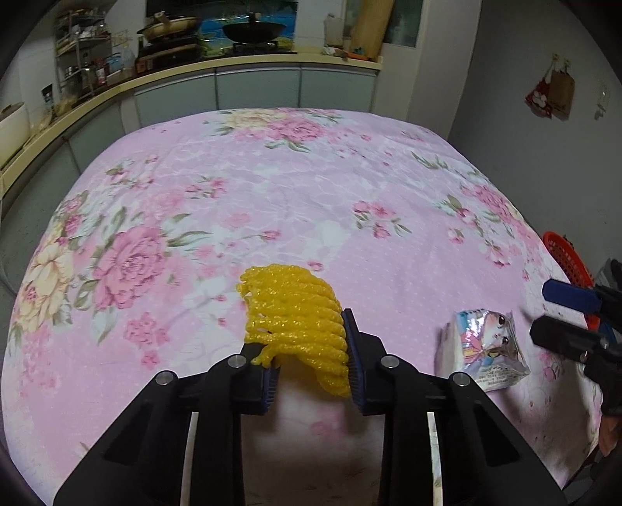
Query: Assess if pixel x=283, y=101 is at a larger distance from the camera than pixel x=186, y=281.
Result: Yes.
Query: Which is nearest the camera out of pixel x=220, y=216 and pixel x=146, y=262?
Result: Pixel x=146, y=262.
Query: Out of pixel x=455, y=180 and pixel x=152, y=173, which one is the farther away?
Result: Pixel x=455, y=180.
Query: distance camera pixel x=429, y=194
Report lengths in cm.
Result: 23.8 cm.
